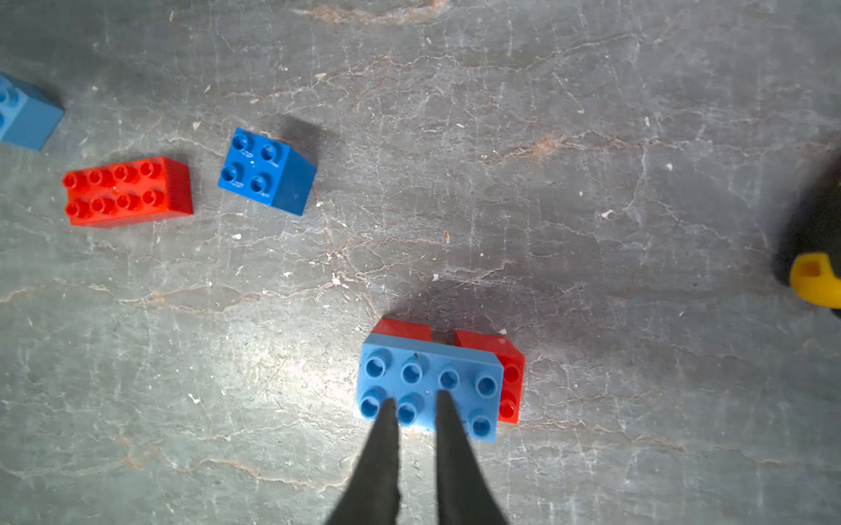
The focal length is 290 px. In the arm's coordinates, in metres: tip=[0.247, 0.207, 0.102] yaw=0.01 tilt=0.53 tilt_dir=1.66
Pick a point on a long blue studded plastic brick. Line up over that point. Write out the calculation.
Long blue studded plastic brick: at (407, 369)
Spot straight below the gripper: (419, 383)
Offset right in the picture ≈ -0.005 m
Offset up in the picture ≈ 0.006 m
Picture right, in the arm's axes = (cos(yaw), sin(yaw)) = (cos(0.01), sin(0.01)) = (1.000, 0.010)
Picture up, in the arm's axes = (-sin(yaw), cos(yaw)) = (-0.010, 1.000)
Move = offset right × picture right + offset up × picture up = -0.005 × (1.000, 0.010) + 0.006 × (-0.010, 1.000) = (-0.005, 0.006) m
New position = tip + move = (0.247, 0.207) + (-0.005, 0.006) = (0.242, 0.213) m
Distance to move = √((-0.005)² + 0.006²) = 0.008 m
Lined up to begin with (within 0.02 m)? 0.008 < 0.02, so yes
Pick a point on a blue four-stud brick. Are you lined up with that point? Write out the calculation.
Blue four-stud brick: at (267, 172)
Spot straight below the gripper: (419, 383)
Offset right in the picture ≈ -0.082 m
Offset up in the picture ≈ 0.095 m
Picture right, in the arm's axes = (cos(yaw), sin(yaw)) = (cos(0.01), sin(0.01)) = (1.000, 0.010)
Picture up, in the arm's axes = (-sin(yaw), cos(yaw)) = (-0.010, 1.000)
Move = offset right × picture right + offset up × picture up = -0.082 × (1.000, 0.010) + 0.095 × (-0.010, 1.000) = (-0.083, 0.094) m
New position = tip + move = (0.247, 0.207) + (-0.083, 0.094) = (0.164, 0.301) m
Distance to move = √((-0.083)² + 0.094²) = 0.125 m
Lined up (within 0.02 m)? 0.125 ≥ 0.02, so no
